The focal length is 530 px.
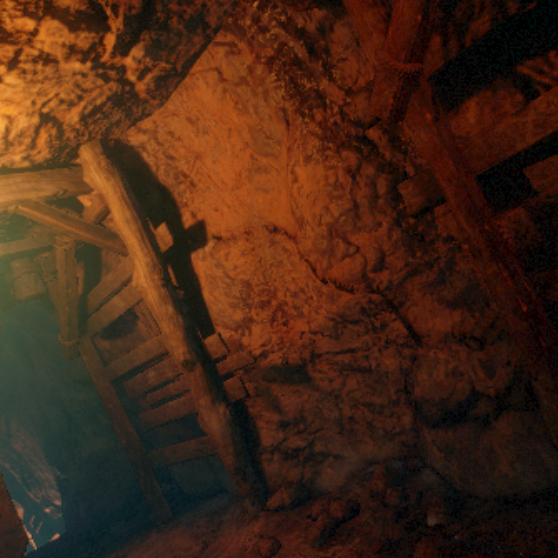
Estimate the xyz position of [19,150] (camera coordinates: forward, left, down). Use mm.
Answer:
(5618, 2466, -1248)

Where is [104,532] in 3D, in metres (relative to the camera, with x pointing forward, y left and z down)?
(8.94, 2.69, 4.02)

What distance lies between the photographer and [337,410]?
5503 mm

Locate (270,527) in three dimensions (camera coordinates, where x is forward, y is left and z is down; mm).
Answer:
(5248, 46, 2419)

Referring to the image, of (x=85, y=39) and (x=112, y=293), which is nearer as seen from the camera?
(x=85, y=39)

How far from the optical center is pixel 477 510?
3809mm

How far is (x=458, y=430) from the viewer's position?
163 inches

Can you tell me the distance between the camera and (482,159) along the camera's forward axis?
309cm

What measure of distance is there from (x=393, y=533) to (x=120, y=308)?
4.47m

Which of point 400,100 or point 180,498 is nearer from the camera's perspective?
point 400,100

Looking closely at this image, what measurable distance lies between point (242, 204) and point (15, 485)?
12061 mm

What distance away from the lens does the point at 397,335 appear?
4.54 meters

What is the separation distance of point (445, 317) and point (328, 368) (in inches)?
66.4

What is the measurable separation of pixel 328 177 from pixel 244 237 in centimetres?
152

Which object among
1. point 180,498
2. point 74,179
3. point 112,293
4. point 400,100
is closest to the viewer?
point 400,100

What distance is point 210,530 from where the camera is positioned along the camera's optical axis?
257 inches

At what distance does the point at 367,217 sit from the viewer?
4.32 meters

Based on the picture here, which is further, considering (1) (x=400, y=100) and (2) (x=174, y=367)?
(2) (x=174, y=367)

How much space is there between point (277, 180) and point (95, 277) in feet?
12.5

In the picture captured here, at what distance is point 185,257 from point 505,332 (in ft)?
12.2

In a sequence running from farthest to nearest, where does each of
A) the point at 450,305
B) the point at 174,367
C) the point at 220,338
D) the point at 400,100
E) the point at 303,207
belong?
the point at 174,367, the point at 220,338, the point at 303,207, the point at 450,305, the point at 400,100

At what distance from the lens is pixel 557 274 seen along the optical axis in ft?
11.1

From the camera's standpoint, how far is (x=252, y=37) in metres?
4.81
